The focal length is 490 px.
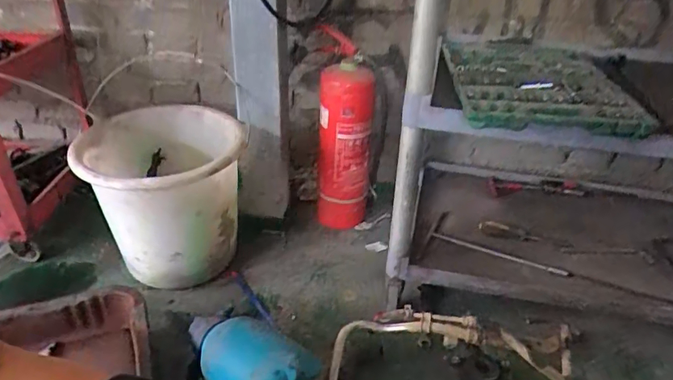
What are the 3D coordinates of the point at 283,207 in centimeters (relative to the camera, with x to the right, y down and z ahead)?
(-14.0, 4.6, 128.8)

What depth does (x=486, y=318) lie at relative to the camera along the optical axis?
989mm

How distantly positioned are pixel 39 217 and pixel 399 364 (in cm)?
84.6

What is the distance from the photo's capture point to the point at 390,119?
4.205 feet

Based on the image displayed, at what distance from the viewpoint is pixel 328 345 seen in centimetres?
93.2

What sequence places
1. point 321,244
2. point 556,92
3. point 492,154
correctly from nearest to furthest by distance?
point 556,92
point 321,244
point 492,154

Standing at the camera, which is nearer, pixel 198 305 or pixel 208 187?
pixel 208 187

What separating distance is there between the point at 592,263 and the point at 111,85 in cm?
121.3

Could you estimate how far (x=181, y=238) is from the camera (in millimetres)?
923

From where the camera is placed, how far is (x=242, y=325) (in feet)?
2.631

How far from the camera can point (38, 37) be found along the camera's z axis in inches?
43.75

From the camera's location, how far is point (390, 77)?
1123 mm

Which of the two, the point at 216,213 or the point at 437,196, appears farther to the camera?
the point at 437,196

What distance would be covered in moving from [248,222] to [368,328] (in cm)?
47.1

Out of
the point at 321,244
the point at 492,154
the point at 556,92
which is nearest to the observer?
the point at 556,92

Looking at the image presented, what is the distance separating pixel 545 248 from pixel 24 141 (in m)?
1.282

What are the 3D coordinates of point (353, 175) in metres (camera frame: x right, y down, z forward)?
(0.039, -0.033, 1.148)

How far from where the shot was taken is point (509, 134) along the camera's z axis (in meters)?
0.730

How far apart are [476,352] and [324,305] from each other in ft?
1.056

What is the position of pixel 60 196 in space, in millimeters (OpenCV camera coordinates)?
(-637, 16, 1119)

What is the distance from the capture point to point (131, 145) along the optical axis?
3.445 ft

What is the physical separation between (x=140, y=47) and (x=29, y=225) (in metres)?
0.467

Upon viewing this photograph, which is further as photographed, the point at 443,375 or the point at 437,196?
the point at 437,196
